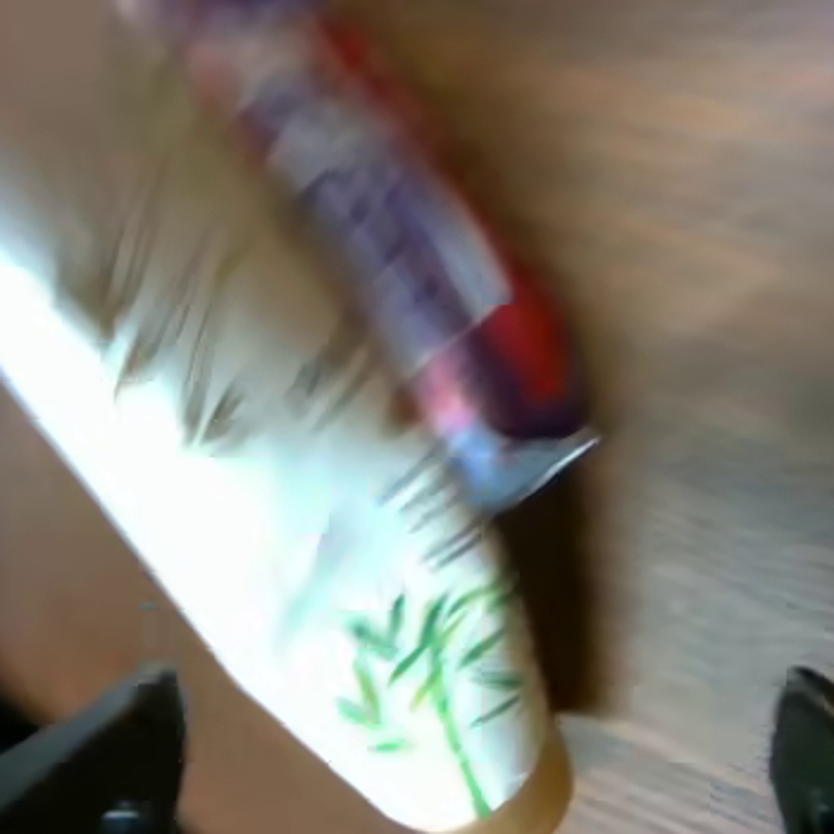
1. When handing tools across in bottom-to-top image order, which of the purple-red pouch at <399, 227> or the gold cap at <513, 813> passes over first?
The gold cap
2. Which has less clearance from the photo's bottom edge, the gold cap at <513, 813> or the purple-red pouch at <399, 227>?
The gold cap
